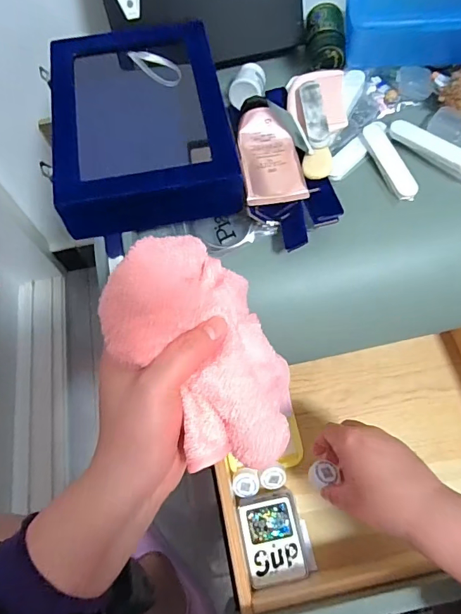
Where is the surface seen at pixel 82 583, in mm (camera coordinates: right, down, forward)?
(-84, 156, 240)

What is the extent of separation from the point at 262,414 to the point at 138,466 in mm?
80

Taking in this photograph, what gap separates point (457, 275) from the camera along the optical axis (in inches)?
16.58

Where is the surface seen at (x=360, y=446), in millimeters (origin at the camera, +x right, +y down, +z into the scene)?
(112, 120, 366)

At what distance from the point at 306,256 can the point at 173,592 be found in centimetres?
55.4

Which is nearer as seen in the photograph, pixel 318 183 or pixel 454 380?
pixel 318 183

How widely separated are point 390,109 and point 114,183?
0.30m

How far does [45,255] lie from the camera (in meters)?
0.86

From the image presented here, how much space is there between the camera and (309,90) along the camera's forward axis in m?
0.41

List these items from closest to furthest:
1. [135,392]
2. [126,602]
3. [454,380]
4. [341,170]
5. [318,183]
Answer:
1. [135,392]
2. [126,602]
3. [318,183]
4. [341,170]
5. [454,380]

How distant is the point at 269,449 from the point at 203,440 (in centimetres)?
5.3

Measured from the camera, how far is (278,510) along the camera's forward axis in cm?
45.0

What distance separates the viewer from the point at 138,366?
25.7 cm

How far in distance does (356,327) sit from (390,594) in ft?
0.76

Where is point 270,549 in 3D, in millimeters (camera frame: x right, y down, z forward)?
(40, 247, 434)

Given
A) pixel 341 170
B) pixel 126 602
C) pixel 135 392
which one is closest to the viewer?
pixel 135 392

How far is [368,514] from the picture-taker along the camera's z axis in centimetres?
33.5

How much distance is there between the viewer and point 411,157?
409 mm

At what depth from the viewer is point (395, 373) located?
519 millimetres

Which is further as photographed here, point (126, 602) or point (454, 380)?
point (454, 380)

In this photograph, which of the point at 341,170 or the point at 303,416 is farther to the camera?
the point at 303,416

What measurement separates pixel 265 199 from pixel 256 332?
0.12m

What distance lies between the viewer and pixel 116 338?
24.9 centimetres
